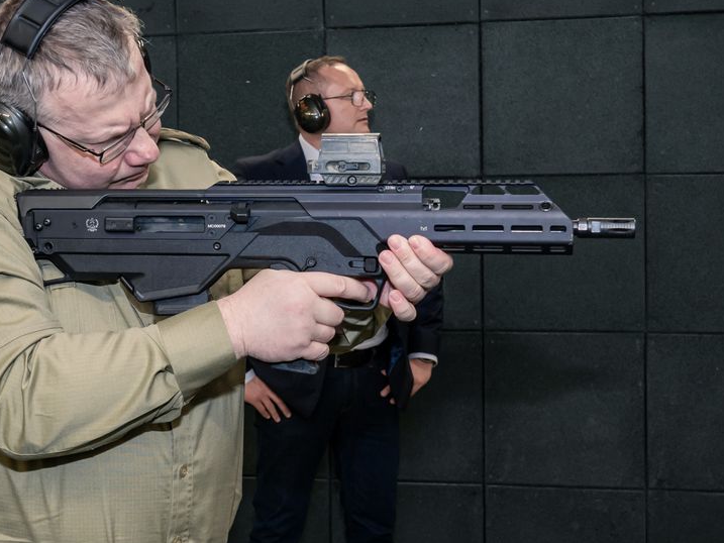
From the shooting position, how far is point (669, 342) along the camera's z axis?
11.1 ft

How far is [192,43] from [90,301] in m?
2.40

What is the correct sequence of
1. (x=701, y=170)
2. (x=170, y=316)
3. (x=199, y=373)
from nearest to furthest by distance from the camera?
(x=199, y=373) < (x=170, y=316) < (x=701, y=170)

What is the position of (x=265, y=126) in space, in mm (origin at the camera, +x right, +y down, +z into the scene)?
(-349, -522, 3637)

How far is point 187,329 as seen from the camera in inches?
48.5

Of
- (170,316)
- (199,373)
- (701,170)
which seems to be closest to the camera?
(199,373)

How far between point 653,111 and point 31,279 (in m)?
2.59

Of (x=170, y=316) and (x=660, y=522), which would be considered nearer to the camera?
(x=170, y=316)

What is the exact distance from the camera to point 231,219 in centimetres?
148

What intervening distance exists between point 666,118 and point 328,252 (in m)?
2.24

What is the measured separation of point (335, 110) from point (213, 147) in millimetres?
726

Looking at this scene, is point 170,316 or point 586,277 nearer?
point 170,316

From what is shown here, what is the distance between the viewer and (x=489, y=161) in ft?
11.4

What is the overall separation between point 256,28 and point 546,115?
3.56ft

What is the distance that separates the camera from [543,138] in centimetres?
345

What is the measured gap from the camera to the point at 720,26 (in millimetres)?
3332

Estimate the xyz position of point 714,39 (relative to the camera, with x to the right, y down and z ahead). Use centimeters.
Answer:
(118, -77, 334)

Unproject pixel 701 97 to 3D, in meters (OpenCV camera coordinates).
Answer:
(1.14, -0.58, 3.35)

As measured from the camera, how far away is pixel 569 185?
345 cm

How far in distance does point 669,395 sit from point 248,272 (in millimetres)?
2021

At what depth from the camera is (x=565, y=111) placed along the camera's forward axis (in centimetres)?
344

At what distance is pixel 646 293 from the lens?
3.40m

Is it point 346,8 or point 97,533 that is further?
point 346,8
